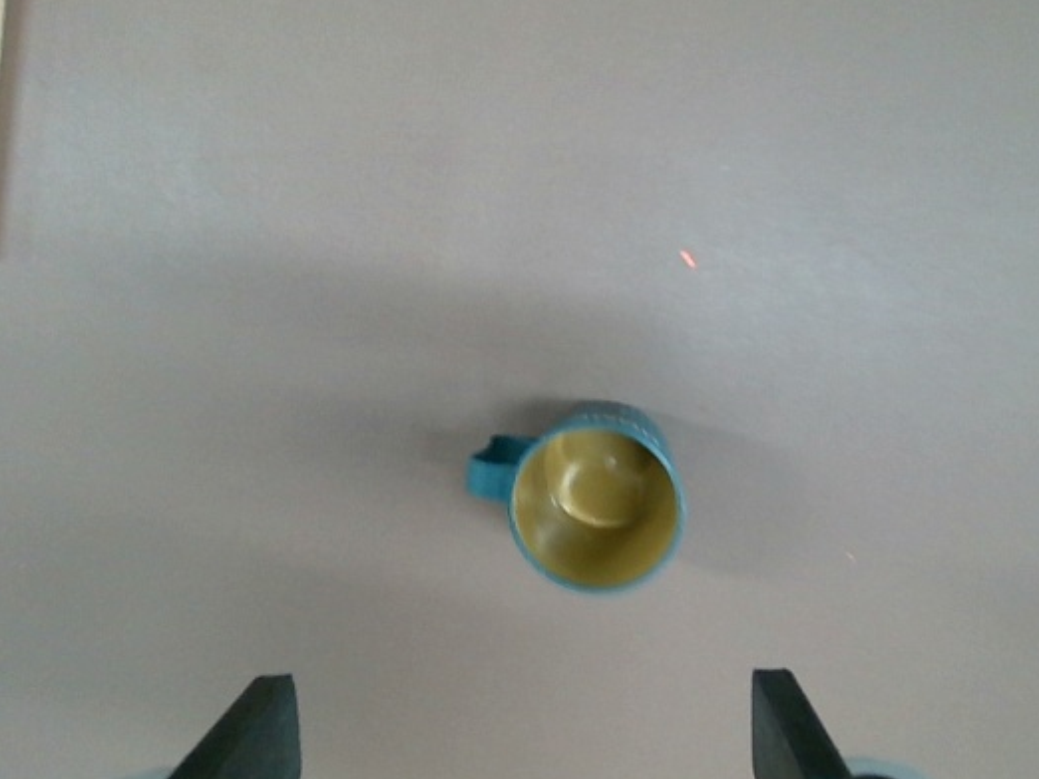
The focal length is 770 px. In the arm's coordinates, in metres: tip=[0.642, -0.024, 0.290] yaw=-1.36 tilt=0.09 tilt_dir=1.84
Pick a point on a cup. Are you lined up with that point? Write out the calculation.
Cup: pixel (592, 489)
Spot straight below the gripper: (597, 448)
Error right in the image ≈ -0.003 m
Error up in the image ≈ -0.024 m
Image right, in the arm's axes = (cos(yaw), sin(yaw)) = (cos(-1.36), sin(-1.36)) = (0.209, -0.978)
Image up, in the arm's axes = (-sin(yaw), cos(yaw)) = (0.978, 0.209)
Move = error right × image right + error up × image up = -0.003 × (0.209, -0.978) + (-0.024) × (0.978, 0.209) = (-0.024, -0.002) m
Target = tip + move = (0.642, -0.024) + (-0.024, -0.002) = (0.618, -0.026) m
Length of the move = √((-0.024)² + (-0.002)²) = 0.024 m
Lined up (within 0.02 m)? 0.024 ≥ 0.02, so no
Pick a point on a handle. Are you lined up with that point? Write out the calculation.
Handle: pixel (494, 469)
Spot straight below the gripper: (597, 448)
Error right in the image ≈ -0.046 m
Error up in the image ≈ 0.003 m
Image right, in the arm's axes = (cos(yaw), sin(yaw)) = (cos(-1.36), sin(-1.36)) = (0.209, -0.978)
Image up, in the arm's axes = (-sin(yaw), cos(yaw)) = (0.978, 0.209)
Move = error right × image right + error up × image up = -0.046 × (0.209, -0.978) + 0.003 × (0.978, 0.209) = (-0.007, 0.046) m
Target = tip + move = (0.642, -0.024) + (-0.007, 0.046) = (0.635, 0.022) m
Length of the move = √((-0.007)² + 0.046²) = 0.047 m
Lined up (within 0.02 m)? 0.047 ≥ 0.02, so no
